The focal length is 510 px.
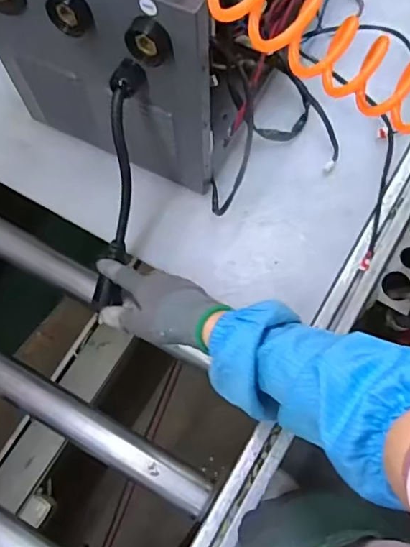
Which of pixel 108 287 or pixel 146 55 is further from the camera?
pixel 108 287

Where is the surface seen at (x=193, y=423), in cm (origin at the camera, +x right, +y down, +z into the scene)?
(-2.5, 33.3, 110.7)

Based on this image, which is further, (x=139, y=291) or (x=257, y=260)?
(x=257, y=260)

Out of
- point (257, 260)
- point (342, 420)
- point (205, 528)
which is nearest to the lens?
point (342, 420)

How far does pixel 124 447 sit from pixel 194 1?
0.452 meters

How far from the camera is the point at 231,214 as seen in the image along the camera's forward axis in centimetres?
66.4

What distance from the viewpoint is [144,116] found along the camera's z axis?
55.9cm

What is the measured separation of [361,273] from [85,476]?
2.252ft

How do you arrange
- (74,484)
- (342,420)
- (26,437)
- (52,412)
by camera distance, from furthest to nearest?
(74,484) > (26,437) > (52,412) > (342,420)

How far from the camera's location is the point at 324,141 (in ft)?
2.274

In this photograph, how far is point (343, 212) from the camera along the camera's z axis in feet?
2.172

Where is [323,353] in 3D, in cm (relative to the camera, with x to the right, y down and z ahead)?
(9.4, 6.4, 40.0)

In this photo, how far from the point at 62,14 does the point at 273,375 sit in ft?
1.219

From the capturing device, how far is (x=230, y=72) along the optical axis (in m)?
0.666

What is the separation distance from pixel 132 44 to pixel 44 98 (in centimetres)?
23.7

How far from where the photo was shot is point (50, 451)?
784mm

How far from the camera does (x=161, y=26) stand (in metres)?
0.442

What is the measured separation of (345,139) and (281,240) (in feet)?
0.552

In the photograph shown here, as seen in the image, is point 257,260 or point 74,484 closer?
point 257,260

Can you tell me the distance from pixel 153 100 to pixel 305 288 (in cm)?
28.0

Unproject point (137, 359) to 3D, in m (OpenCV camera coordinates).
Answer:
(-0.156, 0.200, 1.156)

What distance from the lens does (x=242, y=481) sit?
548 millimetres

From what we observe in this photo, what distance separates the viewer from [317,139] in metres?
0.693
